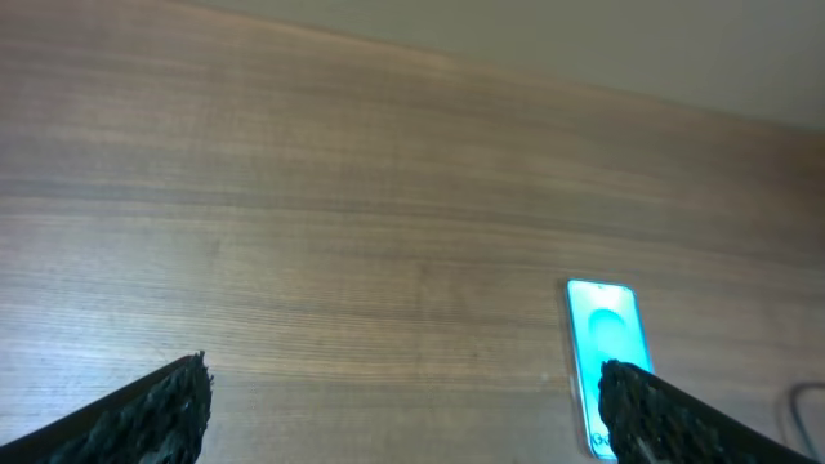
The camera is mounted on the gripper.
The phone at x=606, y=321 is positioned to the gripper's right.
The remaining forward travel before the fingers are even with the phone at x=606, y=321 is 231 millimeters.
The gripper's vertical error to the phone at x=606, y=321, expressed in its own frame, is 163 millimeters down.
